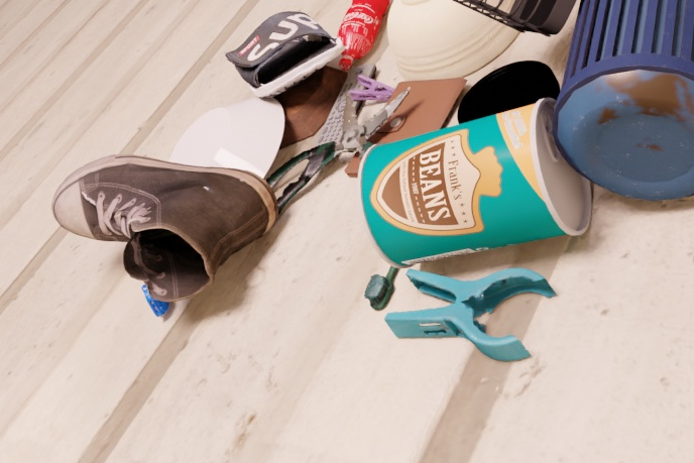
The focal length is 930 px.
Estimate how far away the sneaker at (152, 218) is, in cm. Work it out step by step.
Edge pixels: (53, 216), (277, 216)
Real span across the line of sight: about 20.5 cm
Span in the image = 277 - 53 = 224 px
Depth = focal length * real span / span in the image = 930 * 20.5 / 224 = 85.1 cm
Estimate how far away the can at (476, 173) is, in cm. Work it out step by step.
Edge pixels: (374, 242), (589, 181)
Real span across the line of sight: about 16.6 cm
Span in the image = sqrt((589 - 374)^2 + (242 - 181)^2) = 223 px
Depth = focal length * real span / span in the image = 930 * 16.6 / 223 = 69.2 cm
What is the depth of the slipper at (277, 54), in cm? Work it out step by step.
Edge pixels: (239, 74), (325, 29)
Real span across the line of sight: about 10.9 cm
Span in the image = sqrt((325 - 239)^2 + (74 - 29)^2) = 97 px
Depth = focal length * real span / span in the image = 930 * 10.9 / 97 = 104.5 cm
